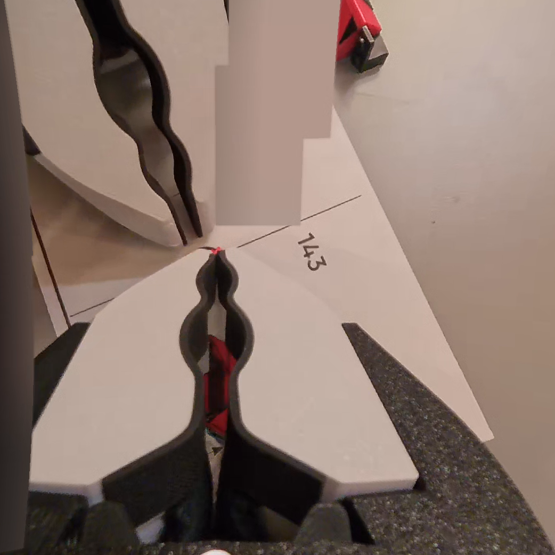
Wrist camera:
more distant: the spot at pixel (108, 101) or the spot at pixel (95, 41)	The spot at pixel (108, 101).
the spot at pixel (335, 375) z-depth	85 mm.
the spot at pixel (301, 518) camera range	71 mm.
the spot at pixel (549, 77) z distance from camera	167 mm.
